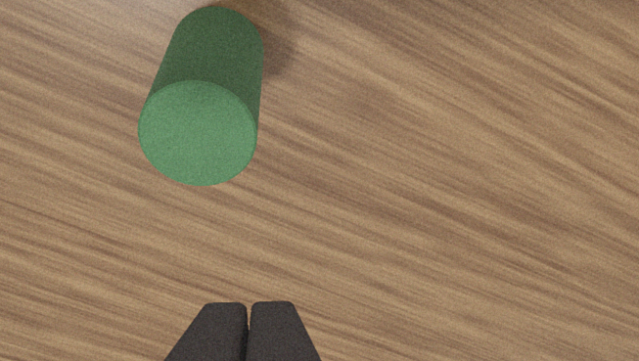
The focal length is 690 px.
camera-to-cylinder located at 205,99 distance (millimetres) = 209
point 130,150 distance to camera (millimetres) = 300
d(point 130,150, the cylinder located at 205,99) (millimetres) = 103
measured distance point 298,82 to point 638,27 (millimetres) = 139
lens-to-point 298,82 distance (millimetres) = 287
depth at point 466,36 (millimetres) = 280
lens-to-point 308,160 distance (millimetres) = 306
